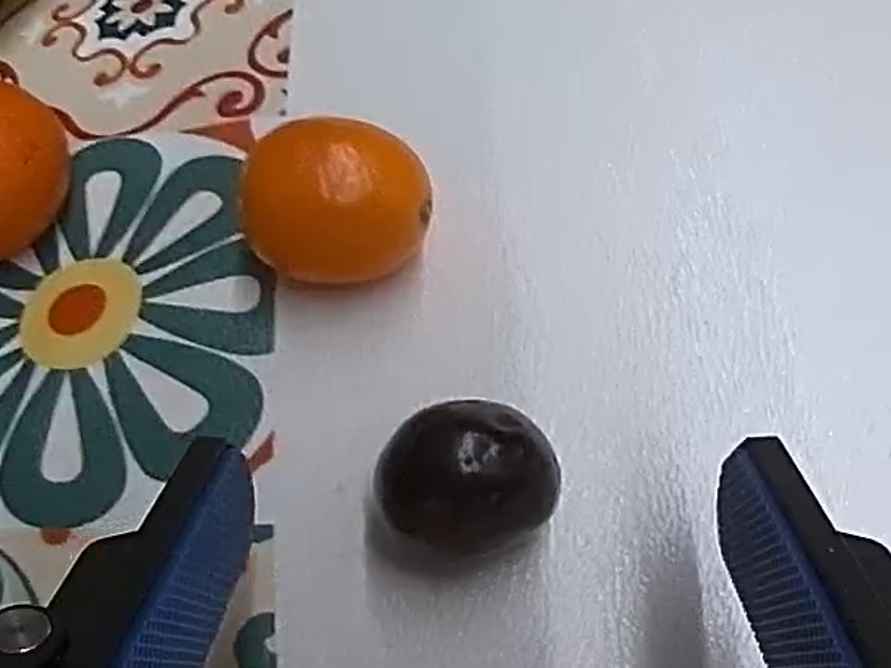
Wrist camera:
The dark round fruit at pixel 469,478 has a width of 1 in.
